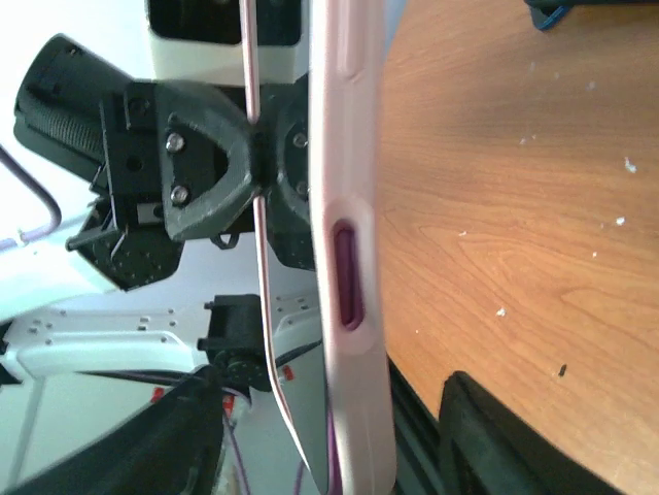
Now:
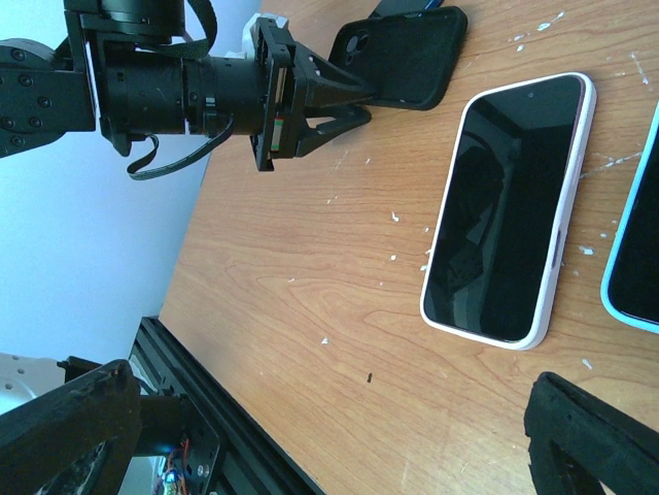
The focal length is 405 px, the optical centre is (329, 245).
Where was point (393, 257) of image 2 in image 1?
[620, 221]
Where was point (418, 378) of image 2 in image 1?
[646, 392]
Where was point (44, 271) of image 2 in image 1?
hidden
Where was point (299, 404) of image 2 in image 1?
hidden
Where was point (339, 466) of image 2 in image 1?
hidden
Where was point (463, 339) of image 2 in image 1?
out of view
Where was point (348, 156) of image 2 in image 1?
[558, 81]
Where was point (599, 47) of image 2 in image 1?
out of view
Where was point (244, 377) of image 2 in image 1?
[397, 331]
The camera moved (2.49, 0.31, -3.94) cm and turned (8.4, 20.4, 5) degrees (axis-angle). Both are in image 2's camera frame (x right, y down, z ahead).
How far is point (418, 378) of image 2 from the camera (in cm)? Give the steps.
Same point in image 1: (646, 392)
Lens distortion: small
Corrected for the turn = (646, 392) rotated by (-8.4, -20.4, -5) degrees = (480, 409)
Parallax in x = 480 - 418 = 62 px
Pixels from centre = 480 - 329 = 151 px
Depth = (focal length * move right - pixels from centre * move ahead) / parallax = (405 * 2.49 - 151 * (-3.94)) / 62 = (1008.45 - (-594.94)) / 62 = 1603.39 / 62 = 25.9 cm
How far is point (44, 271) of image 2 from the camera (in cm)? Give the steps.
Same point in image 1: hidden, so can't triangulate
Estimated depth: about 62.2 cm
